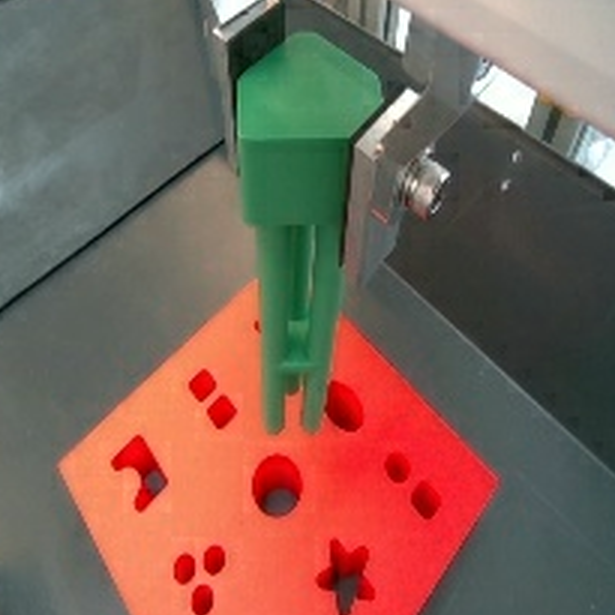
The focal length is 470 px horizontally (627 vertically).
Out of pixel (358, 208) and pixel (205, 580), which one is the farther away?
Pixel (205, 580).
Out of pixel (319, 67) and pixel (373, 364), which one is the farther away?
Pixel (373, 364).
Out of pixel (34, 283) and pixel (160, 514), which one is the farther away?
Pixel (34, 283).
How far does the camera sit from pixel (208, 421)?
Approximately 35.4 centimeters.
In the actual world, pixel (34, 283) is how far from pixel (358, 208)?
Approximately 46.4 centimeters.
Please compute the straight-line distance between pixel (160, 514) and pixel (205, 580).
Approximately 4.8 centimeters.
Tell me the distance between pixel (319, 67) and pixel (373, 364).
Approximately 26.6 centimeters.
